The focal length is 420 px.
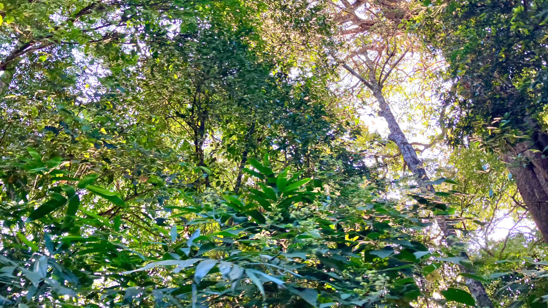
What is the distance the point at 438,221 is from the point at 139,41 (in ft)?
11.8

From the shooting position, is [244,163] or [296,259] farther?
[244,163]

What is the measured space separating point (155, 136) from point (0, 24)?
169 centimetres

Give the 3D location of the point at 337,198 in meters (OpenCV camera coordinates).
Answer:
(0.35, 0.25, 2.35)

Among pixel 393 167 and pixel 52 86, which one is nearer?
pixel 52 86

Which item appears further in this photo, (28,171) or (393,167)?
(393,167)

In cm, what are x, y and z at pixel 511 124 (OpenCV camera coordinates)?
(247, -31, 438)

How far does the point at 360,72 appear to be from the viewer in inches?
362

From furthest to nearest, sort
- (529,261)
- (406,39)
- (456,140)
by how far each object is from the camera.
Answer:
(406,39)
(456,140)
(529,261)

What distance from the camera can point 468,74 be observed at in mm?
4748

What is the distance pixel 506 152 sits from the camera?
463 centimetres

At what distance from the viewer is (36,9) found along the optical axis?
327cm

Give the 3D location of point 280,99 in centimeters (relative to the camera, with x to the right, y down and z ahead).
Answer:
(7, -65, 498)

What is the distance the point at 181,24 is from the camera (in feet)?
14.8

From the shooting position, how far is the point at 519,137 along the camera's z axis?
4107 mm

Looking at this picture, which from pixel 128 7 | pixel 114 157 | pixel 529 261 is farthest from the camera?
pixel 128 7

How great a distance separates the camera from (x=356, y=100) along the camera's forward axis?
31.7 feet

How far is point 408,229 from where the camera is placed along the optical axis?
2.26 metres

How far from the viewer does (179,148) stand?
450cm

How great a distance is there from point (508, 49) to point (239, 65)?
286 cm

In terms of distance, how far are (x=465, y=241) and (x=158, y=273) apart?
1.80 metres

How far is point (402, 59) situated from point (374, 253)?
28.2 feet

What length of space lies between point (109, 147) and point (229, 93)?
1574 mm
